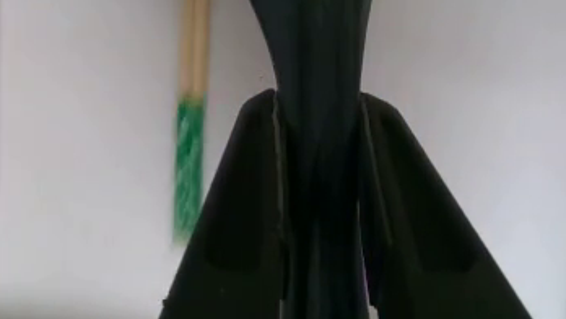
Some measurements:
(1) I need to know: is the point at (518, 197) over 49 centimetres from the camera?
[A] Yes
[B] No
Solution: B
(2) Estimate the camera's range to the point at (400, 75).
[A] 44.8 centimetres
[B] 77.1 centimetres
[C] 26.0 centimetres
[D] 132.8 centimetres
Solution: C
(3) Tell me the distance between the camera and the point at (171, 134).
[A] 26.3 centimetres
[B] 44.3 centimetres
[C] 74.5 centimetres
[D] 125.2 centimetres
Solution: A
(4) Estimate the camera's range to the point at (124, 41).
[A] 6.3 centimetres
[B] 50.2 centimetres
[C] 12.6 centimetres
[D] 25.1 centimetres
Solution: D
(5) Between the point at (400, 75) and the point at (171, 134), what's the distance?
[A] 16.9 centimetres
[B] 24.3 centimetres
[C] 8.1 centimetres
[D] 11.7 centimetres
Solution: D
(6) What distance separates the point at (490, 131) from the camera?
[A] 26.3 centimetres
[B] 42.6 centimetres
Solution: A
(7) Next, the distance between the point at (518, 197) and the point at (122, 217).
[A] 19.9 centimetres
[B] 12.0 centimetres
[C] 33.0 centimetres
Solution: A
